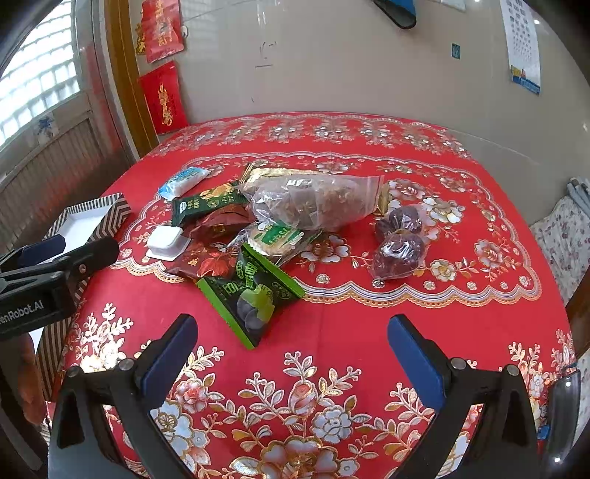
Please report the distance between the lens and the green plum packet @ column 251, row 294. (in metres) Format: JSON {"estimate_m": 0.148}
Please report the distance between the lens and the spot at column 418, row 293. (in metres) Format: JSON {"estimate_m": 0.174}
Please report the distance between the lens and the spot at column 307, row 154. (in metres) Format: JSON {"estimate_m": 0.359}
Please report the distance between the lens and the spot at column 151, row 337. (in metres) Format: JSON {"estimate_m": 0.162}
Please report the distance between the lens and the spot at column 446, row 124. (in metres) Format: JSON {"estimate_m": 0.495}
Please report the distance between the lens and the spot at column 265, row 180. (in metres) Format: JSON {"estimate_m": 0.224}
